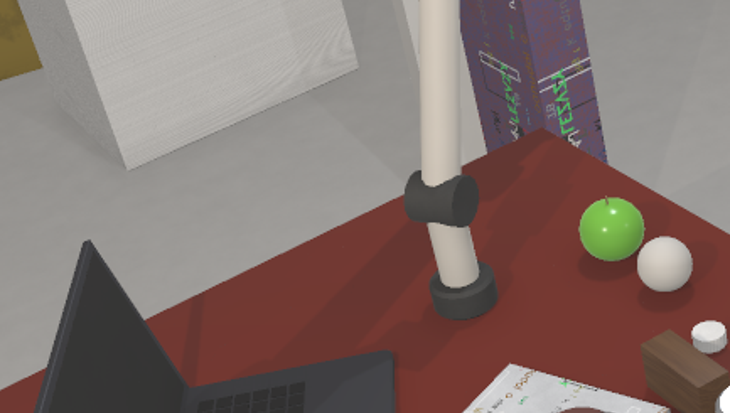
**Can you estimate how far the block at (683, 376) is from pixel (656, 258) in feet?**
0.7 feet

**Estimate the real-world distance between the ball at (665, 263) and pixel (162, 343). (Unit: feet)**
1.8 feet

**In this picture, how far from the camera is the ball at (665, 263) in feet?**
5.1 feet

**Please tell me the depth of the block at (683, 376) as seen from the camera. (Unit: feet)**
4.6 feet

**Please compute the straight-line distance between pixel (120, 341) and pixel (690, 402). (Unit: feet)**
1.8 feet

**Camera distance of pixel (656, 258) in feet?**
5.1 feet

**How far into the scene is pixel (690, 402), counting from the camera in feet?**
4.6 feet

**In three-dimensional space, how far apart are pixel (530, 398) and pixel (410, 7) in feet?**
5.0 feet

